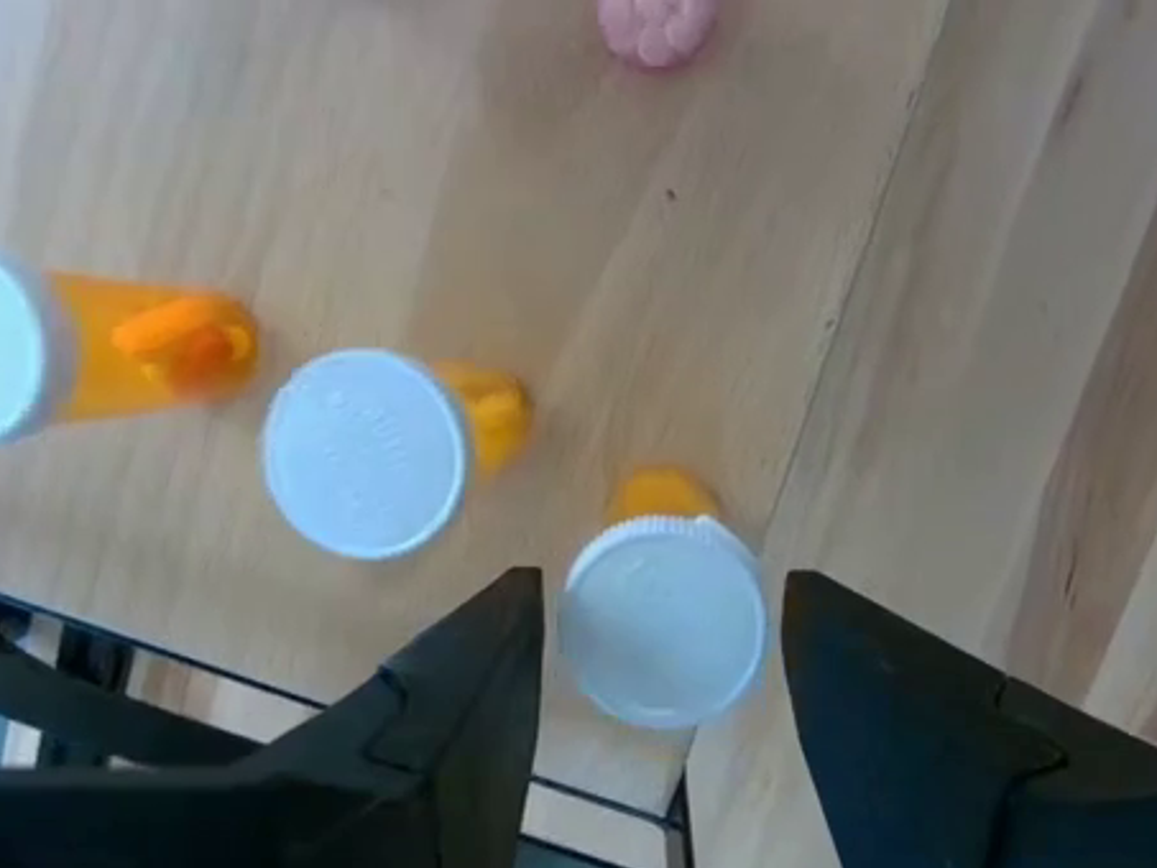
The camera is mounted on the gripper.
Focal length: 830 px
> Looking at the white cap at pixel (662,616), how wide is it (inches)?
0.9
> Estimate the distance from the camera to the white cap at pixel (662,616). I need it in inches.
3.9
